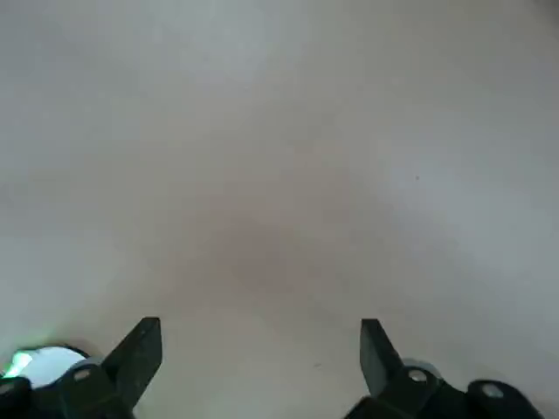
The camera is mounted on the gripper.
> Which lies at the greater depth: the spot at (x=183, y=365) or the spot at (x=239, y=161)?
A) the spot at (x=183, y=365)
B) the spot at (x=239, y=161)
A
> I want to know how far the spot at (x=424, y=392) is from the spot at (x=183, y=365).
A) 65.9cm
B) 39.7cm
A
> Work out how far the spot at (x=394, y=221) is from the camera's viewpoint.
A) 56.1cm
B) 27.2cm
A
